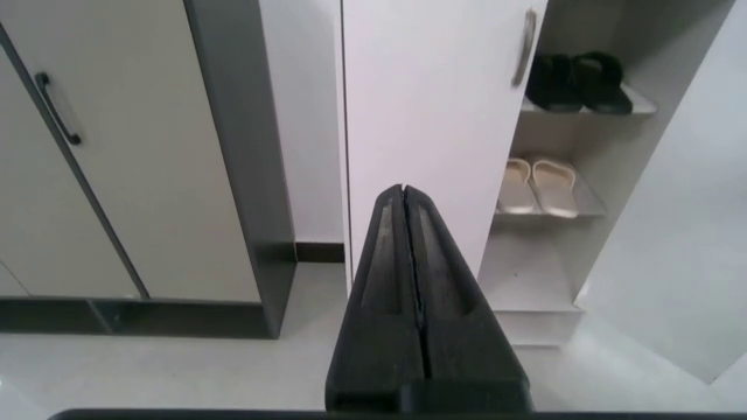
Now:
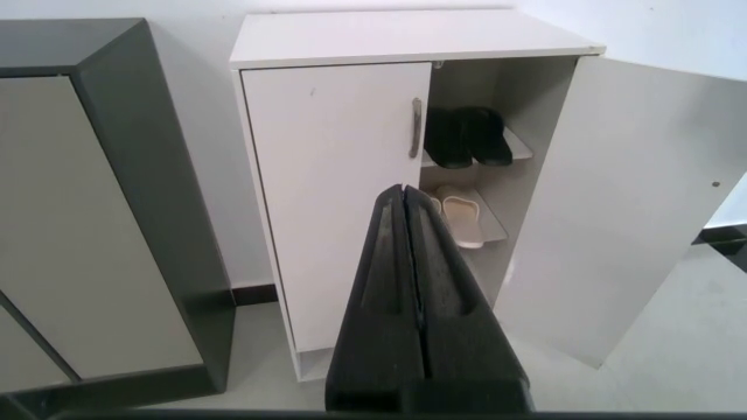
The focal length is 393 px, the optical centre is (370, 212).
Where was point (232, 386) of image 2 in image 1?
[285, 336]
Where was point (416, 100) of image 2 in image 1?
[530, 13]
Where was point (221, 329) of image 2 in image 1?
[282, 277]
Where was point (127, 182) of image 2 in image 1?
[215, 86]
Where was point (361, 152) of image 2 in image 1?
[458, 74]
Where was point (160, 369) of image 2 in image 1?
[221, 302]
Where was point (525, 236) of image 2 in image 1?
[633, 207]
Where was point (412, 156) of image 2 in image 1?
[515, 85]
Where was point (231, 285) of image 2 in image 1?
[296, 238]
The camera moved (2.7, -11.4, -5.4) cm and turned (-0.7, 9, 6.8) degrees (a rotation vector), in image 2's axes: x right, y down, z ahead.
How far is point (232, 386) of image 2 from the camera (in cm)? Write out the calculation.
In image 1: (285, 336)
Lens distortion: small
With the camera's turn undone = (285, 336) rotated by (0.7, -9, -6.8) degrees = (234, 349)
Shift in y = 349 - 386 = -37 px
Pixels from centre = 349 - 212 = 137 px
Depth = (focal length * move down - pixels from centre * move ahead) / shift = (393 * (-11.4) - 137 * (-5.4)) / (-37) = (-4480.2 - (-739.8)) / (-37) = -3740.4 / (-37) = 101.1 cm
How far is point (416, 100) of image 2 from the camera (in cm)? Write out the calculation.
In image 1: (530, 13)
Lens distortion: small
With the camera's turn undone = (530, 13) rotated by (0.7, -9, -6.8) degrees = (439, 3)
Shift in y = 3 - 100 = -97 px
Pixels from centre = 3 - 212 = -209 px
Depth = (focal length * move down - pixels from centre * move ahead) / shift = (393 * (-11.4) - (-209) * (-5.4)) / (-97) = (-4480.2 - 1128.6) / (-97) = -5608.8 / (-97) = 57.8 cm
